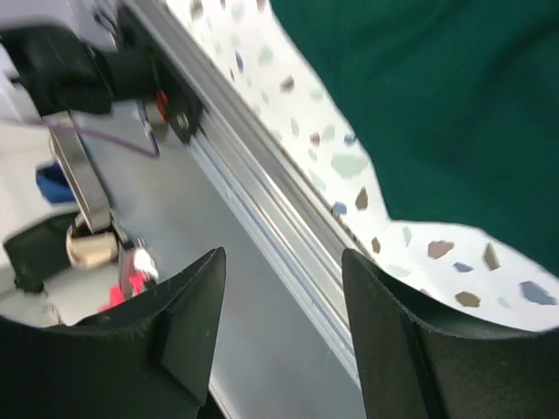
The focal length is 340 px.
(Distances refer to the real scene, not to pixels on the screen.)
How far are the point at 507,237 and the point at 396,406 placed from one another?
163 mm

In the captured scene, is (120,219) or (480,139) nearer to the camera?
(480,139)

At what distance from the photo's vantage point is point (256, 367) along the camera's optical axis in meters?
0.523

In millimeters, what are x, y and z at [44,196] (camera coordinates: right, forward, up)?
(-1589, 2226, 119)

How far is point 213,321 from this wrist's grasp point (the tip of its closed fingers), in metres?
0.041

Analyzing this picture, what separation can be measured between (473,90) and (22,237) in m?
2.562

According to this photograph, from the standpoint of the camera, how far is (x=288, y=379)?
0.461 metres

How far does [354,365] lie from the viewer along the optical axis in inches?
13.56

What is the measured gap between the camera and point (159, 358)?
0.242 feet

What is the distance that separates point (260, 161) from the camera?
347 mm

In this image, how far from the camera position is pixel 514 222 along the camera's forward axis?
0.194 meters

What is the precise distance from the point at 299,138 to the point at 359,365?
0.706 ft

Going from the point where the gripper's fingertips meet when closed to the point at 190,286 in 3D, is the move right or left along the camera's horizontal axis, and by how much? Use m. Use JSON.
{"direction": "left", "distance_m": 0.026}

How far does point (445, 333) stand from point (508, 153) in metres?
0.162

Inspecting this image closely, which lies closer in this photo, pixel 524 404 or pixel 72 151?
pixel 524 404

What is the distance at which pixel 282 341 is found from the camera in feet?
1.434

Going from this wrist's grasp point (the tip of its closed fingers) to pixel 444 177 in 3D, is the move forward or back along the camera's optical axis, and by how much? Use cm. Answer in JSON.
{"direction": "forward", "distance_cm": 6.4}

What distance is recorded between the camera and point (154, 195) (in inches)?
23.10

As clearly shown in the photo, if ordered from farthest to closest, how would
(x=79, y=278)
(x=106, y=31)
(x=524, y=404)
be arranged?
(x=79, y=278), (x=106, y=31), (x=524, y=404)

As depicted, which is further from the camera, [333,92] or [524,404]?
[333,92]

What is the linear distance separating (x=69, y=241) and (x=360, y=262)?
1.972m

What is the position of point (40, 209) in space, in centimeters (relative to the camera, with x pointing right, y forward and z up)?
(-164.6, 227.3, 4.0)

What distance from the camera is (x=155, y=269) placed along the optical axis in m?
0.724

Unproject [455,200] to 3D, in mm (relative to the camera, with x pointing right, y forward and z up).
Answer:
(106, 214, 9)

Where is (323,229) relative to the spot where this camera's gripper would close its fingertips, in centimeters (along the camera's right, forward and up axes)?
(3.5, 16.6, 0.5)

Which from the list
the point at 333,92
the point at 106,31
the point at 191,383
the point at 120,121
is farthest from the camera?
the point at 120,121

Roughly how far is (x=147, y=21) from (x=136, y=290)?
580 millimetres
